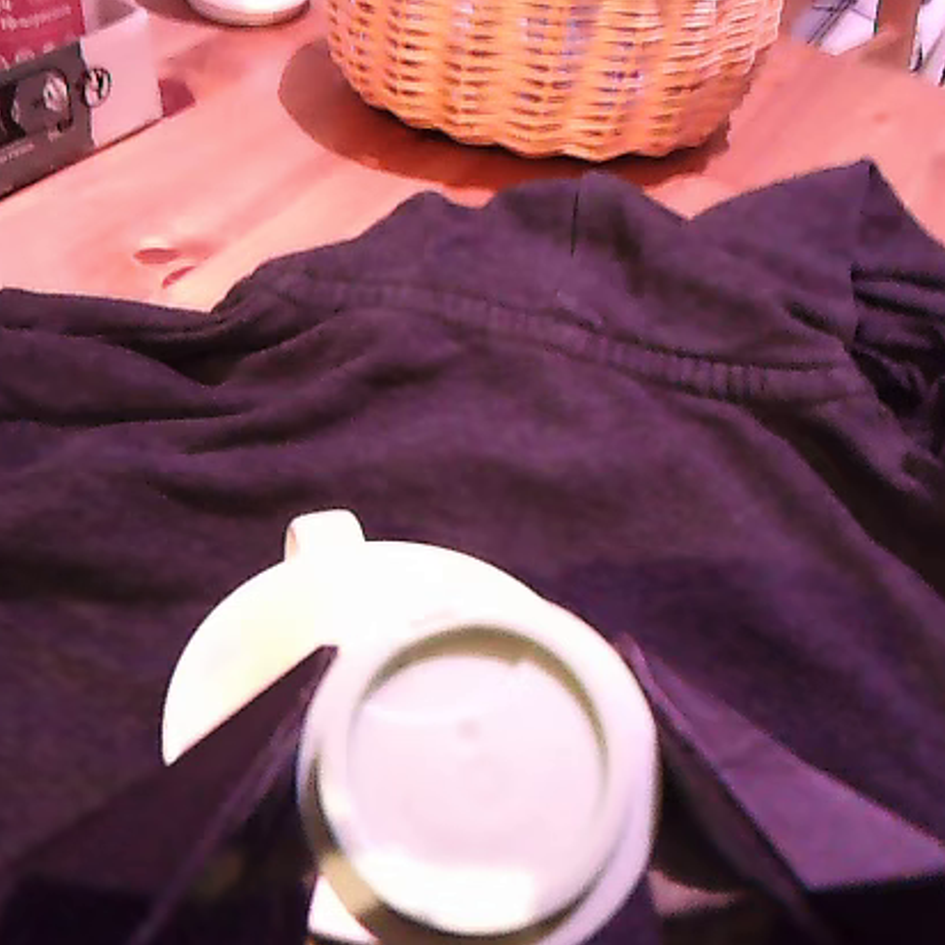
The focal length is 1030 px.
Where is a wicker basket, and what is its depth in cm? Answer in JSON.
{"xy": [553, 14], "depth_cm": 44.4}
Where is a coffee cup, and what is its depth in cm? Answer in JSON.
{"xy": [223, 664], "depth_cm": 19.7}
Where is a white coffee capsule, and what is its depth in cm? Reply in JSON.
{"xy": [473, 776], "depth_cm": 9.8}
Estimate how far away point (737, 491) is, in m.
0.310
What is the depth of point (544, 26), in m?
0.448
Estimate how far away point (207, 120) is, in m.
0.516
